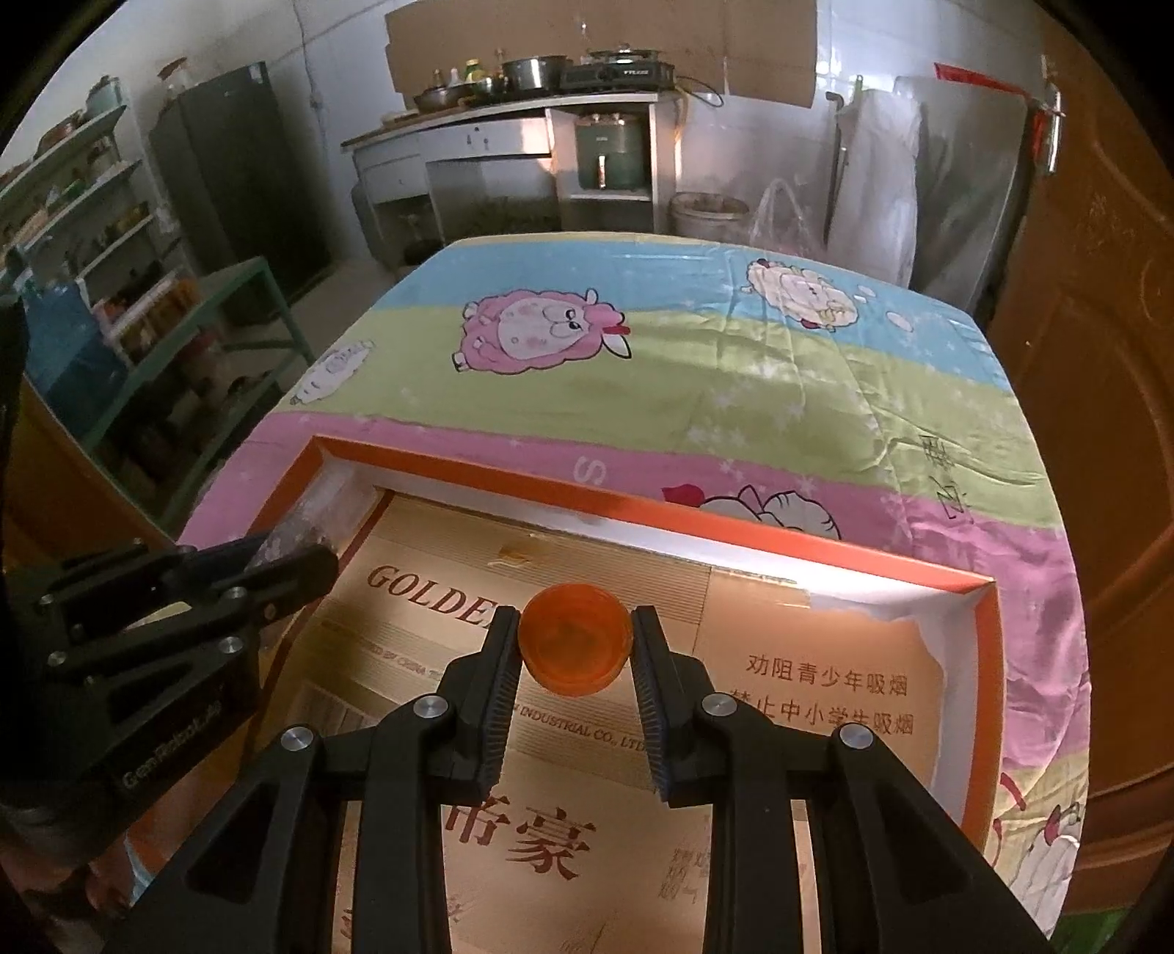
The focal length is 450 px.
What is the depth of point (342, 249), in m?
2.089
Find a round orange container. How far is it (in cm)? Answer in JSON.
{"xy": [577, 646], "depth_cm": 10.5}
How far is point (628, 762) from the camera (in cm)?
12.6
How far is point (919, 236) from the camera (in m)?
0.878
